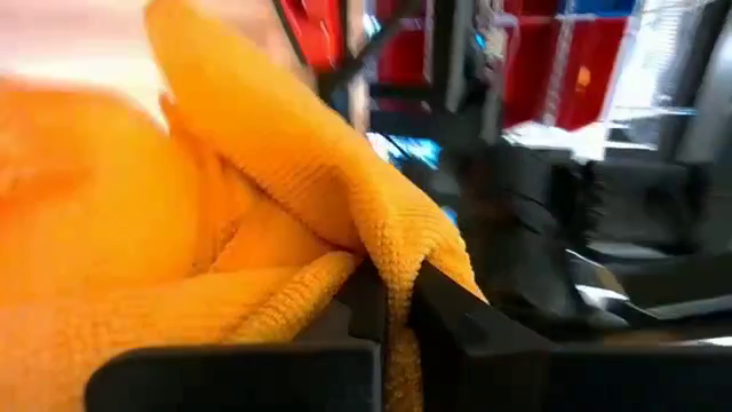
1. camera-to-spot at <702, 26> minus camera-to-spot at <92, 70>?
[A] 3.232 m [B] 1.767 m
[B] 1.767 m
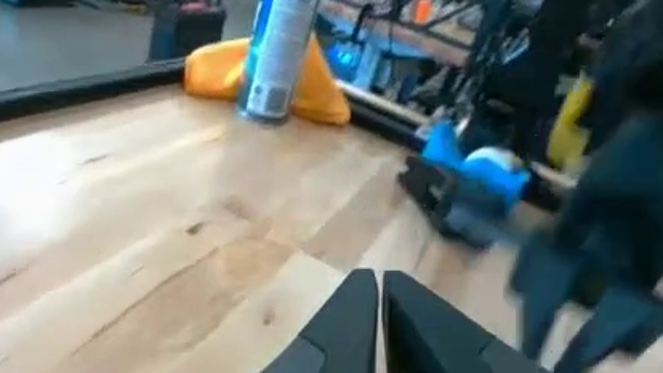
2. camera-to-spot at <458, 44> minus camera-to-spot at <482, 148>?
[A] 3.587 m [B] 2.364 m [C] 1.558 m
[C] 1.558 m
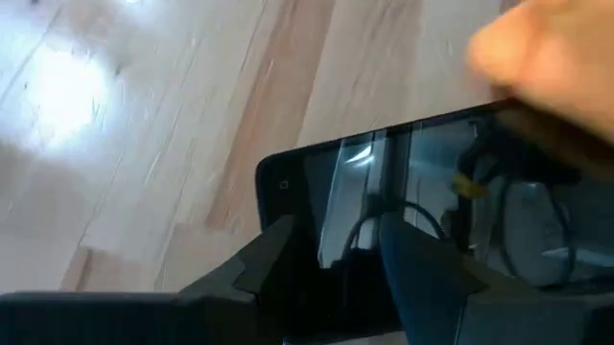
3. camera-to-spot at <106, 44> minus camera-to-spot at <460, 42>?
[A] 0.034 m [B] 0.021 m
[A] 0.034 m
